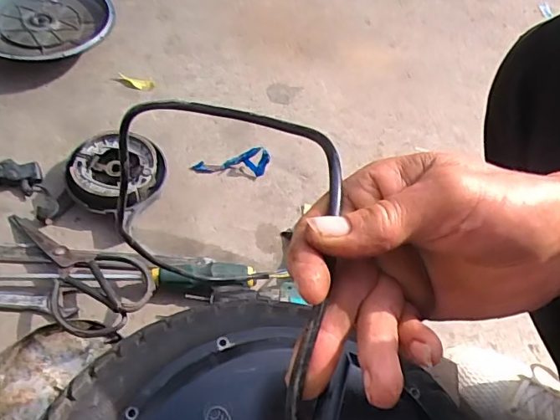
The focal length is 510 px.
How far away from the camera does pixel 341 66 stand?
897mm

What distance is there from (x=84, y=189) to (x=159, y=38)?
34.7cm

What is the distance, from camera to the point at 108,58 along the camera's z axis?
80.1 cm

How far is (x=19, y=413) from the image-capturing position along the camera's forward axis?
0.505 metres

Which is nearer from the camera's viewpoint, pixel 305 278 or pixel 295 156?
pixel 305 278

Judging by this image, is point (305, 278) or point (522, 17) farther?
point (522, 17)

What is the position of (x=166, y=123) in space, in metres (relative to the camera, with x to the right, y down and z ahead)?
(-0.161, -0.124, 0.732)

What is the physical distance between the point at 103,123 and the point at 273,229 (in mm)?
283

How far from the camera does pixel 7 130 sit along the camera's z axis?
678 mm

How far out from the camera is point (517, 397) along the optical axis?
0.519m

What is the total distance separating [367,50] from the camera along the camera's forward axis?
939 millimetres

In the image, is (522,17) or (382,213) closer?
(382,213)

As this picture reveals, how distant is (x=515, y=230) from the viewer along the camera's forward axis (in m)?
0.205

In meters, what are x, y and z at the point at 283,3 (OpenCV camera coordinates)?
(0.006, -0.388, 0.964)

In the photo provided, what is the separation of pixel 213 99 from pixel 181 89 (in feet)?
0.168

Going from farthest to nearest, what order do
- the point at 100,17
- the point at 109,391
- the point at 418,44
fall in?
the point at 418,44 → the point at 100,17 → the point at 109,391

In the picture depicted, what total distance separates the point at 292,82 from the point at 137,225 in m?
0.369

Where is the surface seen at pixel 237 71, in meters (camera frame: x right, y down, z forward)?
(-0.071, -0.229, 0.849)

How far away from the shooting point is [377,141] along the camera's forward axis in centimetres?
83.3

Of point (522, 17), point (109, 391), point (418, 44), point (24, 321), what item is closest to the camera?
point (109, 391)

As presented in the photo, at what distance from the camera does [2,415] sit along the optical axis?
1.652 feet

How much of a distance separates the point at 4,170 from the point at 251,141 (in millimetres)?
325
